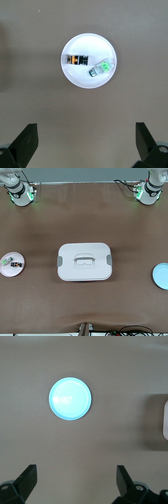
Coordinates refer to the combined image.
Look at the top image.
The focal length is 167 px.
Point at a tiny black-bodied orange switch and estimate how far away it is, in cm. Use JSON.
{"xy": [77, 59], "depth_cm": 53.4}
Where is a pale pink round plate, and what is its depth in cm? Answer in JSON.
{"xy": [109, 47], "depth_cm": 55.0}
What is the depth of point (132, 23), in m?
0.54
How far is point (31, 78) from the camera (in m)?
0.58
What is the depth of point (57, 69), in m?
0.58
